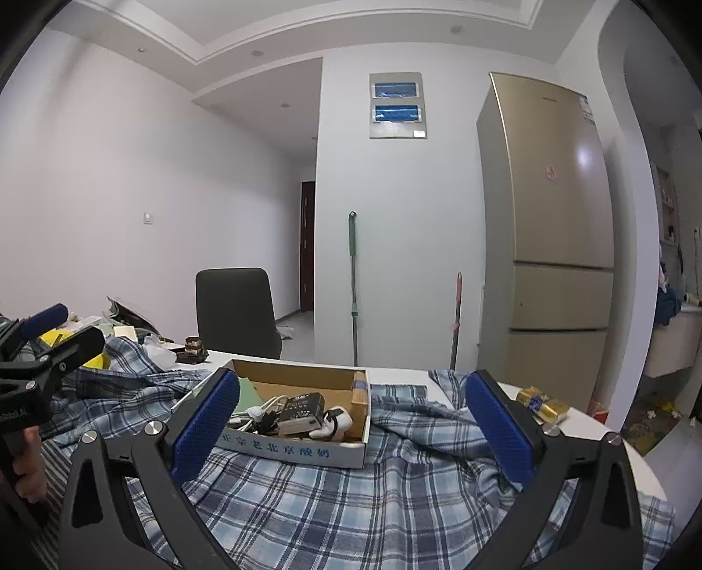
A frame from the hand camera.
Q: Is the spot at pixel column 162, row 122 farther from the camera than the spot at pixel column 248, row 208, or is it the other way around?
Options: the spot at pixel column 248, row 208 | the spot at pixel column 162, row 122
A: the spot at pixel column 248, row 208
Q: Distance, the spot at pixel column 248, row 208 to the spot at pixel column 162, row 122?
Options: 1035 millimetres | 1557 millimetres
A: 1557 millimetres
Q: Report the depth value at the spot at pixel column 166, row 273.
Options: 321 millimetres | 1012 millimetres | 1795 millimetres | 570 millimetres
A: 1795 millimetres
Q: Determine whether the spot at pixel column 210, row 429 or the spot at pixel column 376, row 434 is closer to the camera.
Options: the spot at pixel column 210, row 429 | the spot at pixel column 376, row 434
A: the spot at pixel column 210, row 429
Q: Of the spot at pixel column 358, row 518 and the spot at pixel column 270, row 430, which one is farther from the camera?
Options: the spot at pixel column 358, row 518 | the spot at pixel column 270, row 430
A: the spot at pixel column 270, row 430
Q: Can you estimate how far the spot at pixel column 166, row 273 is from the spot at pixel column 210, row 429?
Options: 4785 millimetres | 2238 millimetres
A: 2238 millimetres
